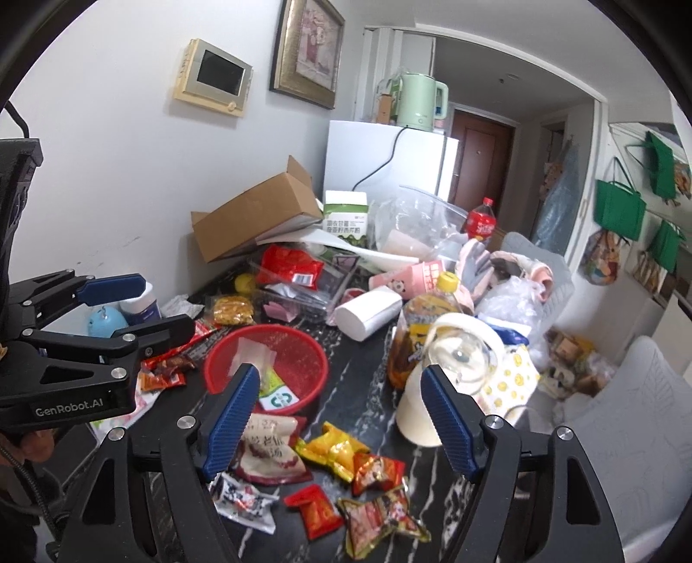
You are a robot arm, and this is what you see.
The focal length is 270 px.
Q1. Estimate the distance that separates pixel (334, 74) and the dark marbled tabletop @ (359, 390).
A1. about 1.155 m

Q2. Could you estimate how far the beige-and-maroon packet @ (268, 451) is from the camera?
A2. about 0.253 m

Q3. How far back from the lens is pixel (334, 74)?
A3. about 0.828 m

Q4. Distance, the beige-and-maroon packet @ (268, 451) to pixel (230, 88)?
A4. about 0.711 m

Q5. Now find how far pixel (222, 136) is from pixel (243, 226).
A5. about 0.289 m

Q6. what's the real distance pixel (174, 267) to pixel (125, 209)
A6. about 0.196 m

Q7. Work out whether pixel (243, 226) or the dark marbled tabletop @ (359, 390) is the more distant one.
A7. pixel (243, 226)

